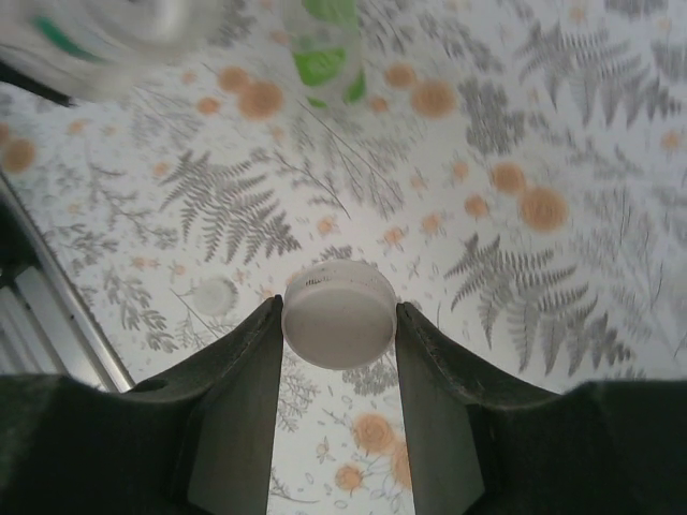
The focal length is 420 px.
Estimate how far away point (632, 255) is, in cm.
35.0
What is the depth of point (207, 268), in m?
0.389
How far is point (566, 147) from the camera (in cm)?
38.0
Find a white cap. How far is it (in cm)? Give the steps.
Position in the image: (339, 305)
Opposite edges: (339, 260), (339, 369)
Size in pixels = 369 - 260 = 109 px
Real size ≈ 3.9 cm
Distance = focal length × real size / size in pixels = 420 × 3.9 / 109 = 15.0 cm
